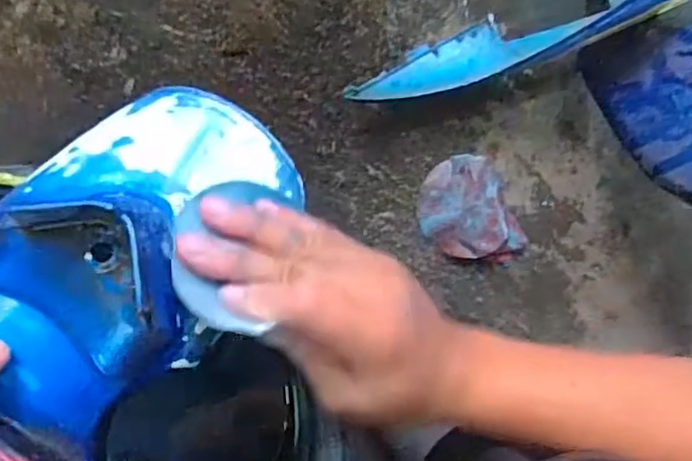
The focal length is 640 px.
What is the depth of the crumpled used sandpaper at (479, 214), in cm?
59.0
